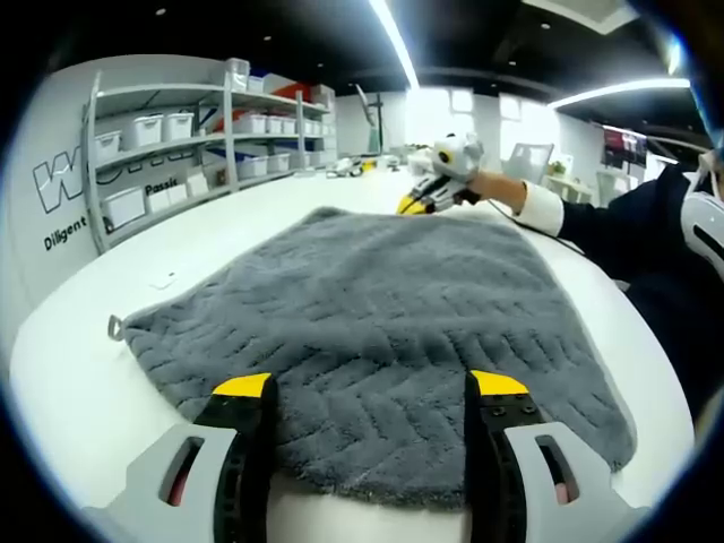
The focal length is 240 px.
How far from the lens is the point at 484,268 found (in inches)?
8.27

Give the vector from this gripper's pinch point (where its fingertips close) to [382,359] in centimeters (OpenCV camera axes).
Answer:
(1.2, 0.1, 0.8)

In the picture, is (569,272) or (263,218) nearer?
(569,272)

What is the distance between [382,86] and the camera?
4599 millimetres

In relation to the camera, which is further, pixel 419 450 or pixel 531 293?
pixel 531 293

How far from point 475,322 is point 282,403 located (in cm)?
12.4

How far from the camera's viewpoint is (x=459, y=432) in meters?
0.082

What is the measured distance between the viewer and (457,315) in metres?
0.160

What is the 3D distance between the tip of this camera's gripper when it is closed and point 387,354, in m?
0.018

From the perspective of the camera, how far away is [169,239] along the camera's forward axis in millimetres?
409

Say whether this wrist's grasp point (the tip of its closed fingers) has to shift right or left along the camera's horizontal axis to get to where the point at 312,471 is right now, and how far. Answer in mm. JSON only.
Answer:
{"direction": "left", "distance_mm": 19}

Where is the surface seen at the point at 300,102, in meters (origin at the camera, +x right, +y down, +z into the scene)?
(-0.969, -2.462, 2.805)

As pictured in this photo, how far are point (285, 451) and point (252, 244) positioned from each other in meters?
0.303

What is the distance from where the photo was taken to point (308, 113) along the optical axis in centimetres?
369.1

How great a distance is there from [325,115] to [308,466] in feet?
17.489

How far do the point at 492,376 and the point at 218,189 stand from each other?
8.668 ft

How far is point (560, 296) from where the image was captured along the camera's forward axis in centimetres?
16.1

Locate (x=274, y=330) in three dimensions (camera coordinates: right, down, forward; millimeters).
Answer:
(-62, 41, 151)

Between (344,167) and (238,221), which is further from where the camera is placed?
(344,167)

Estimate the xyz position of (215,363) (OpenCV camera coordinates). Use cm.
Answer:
(-9.8, 6.1, 12.5)

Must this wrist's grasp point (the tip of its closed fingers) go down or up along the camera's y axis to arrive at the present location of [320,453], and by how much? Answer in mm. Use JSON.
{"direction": "down", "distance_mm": 26}

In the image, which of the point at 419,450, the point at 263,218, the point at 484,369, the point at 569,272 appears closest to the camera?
the point at 419,450

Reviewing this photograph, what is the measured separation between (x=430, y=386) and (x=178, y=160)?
119.22 inches

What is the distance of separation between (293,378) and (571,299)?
25.6 centimetres

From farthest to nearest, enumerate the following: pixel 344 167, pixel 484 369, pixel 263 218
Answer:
pixel 344 167
pixel 263 218
pixel 484 369

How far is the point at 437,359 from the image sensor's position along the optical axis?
123 mm

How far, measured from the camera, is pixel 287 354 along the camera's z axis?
0.440 feet
